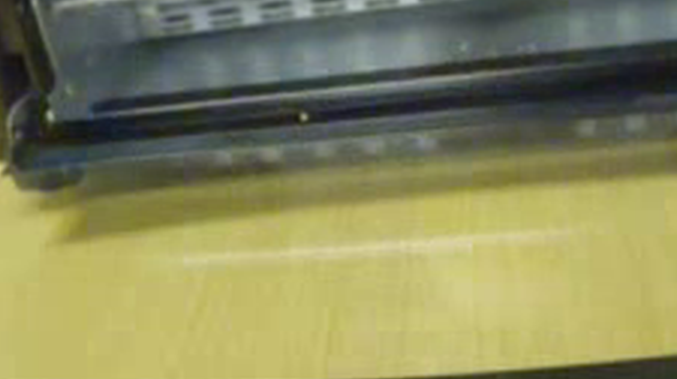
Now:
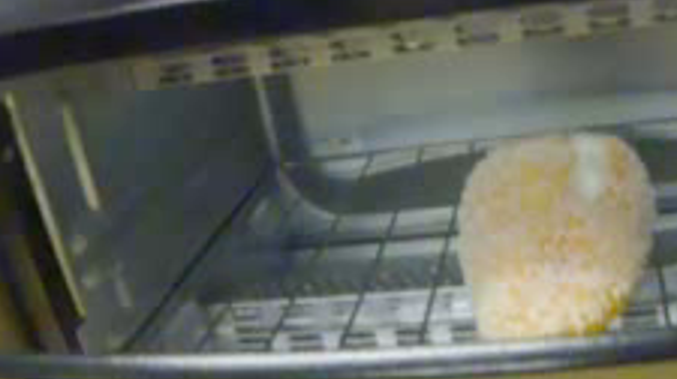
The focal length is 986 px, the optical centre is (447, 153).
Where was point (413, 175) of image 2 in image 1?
out of view
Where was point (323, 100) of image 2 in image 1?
out of view
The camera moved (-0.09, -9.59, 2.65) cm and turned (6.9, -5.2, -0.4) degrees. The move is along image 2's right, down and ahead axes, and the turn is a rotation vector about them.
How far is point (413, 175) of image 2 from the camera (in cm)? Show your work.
Match in image 1: out of view, so can't triangulate
Depth by eye ≈ 45.6 cm
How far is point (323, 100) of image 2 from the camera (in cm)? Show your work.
Match in image 1: out of view, so can't triangulate
Depth by eye ≈ 46.6 cm
